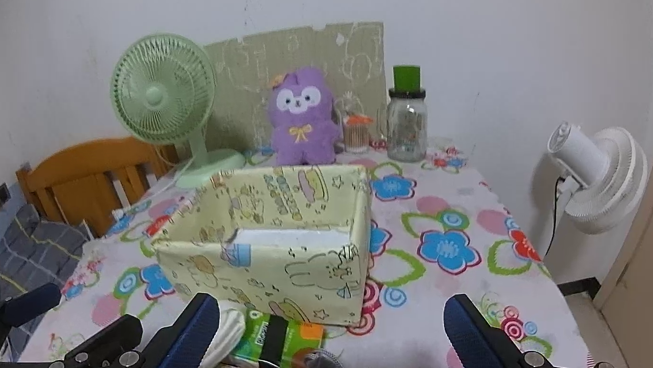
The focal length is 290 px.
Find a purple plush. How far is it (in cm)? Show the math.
Pixel: (300, 109)
Endpoints: (269, 120), (331, 113)
Size in the image = √((331 − 269)² + (120 − 113)²) = 62 px
True size ≈ 12.8 cm
Distance from the camera = focal length × true size / size in the image = 290 × 12.8 / 62 = 59.9 cm
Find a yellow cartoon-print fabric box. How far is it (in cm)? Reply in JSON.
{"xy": [313, 212], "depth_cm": 36.9}
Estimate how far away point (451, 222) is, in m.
0.39
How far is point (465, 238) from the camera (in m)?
0.36
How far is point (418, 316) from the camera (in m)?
0.27
